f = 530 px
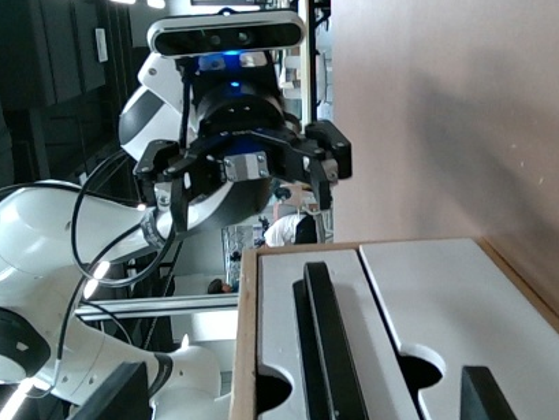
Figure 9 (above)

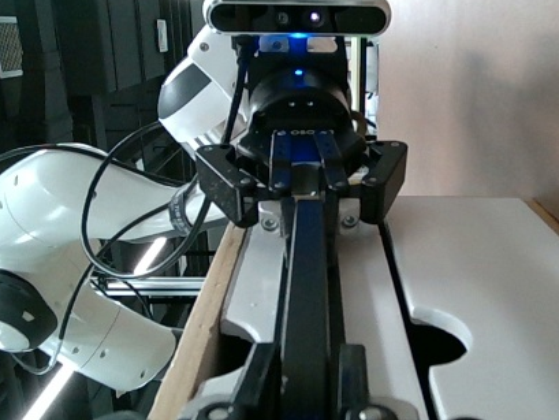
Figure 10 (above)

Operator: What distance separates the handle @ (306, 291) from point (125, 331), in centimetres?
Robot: 61.8
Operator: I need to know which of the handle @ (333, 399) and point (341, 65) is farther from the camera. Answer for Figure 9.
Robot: point (341, 65)
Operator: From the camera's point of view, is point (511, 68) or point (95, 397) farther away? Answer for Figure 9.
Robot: point (511, 68)
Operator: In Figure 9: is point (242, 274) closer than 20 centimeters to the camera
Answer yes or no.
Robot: No
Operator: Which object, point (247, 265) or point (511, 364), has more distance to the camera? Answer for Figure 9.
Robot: point (247, 265)
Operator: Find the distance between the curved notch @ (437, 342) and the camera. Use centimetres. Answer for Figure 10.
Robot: 21.0
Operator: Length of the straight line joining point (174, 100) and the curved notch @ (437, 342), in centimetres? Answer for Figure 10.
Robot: 31.2
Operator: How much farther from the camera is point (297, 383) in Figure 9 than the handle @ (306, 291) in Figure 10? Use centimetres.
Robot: 9.4
